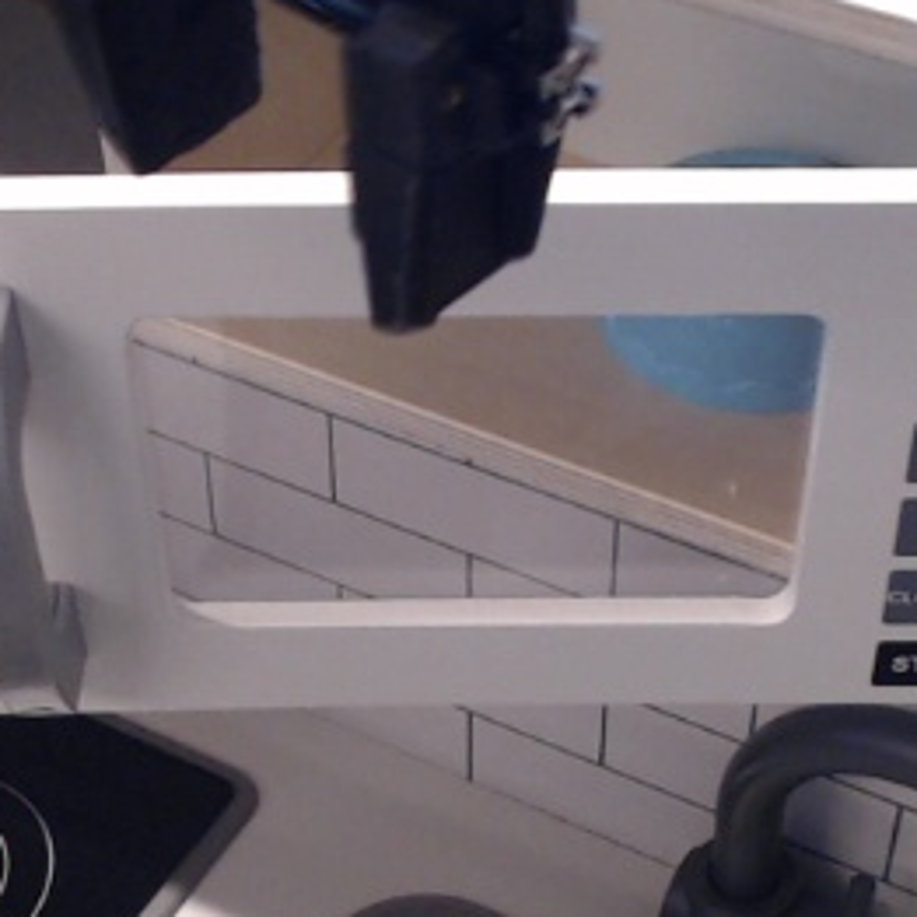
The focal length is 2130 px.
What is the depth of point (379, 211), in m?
0.273
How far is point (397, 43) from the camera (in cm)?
25.0
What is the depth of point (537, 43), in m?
0.249
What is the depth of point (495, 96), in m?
0.256
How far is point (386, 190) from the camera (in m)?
0.269
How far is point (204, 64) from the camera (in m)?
0.317
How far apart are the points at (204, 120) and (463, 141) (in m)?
0.075
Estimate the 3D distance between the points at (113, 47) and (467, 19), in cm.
7.3
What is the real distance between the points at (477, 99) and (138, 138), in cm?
7.5
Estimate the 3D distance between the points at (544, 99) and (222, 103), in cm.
8.7
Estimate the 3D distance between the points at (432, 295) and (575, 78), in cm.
3.9
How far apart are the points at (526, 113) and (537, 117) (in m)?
0.002
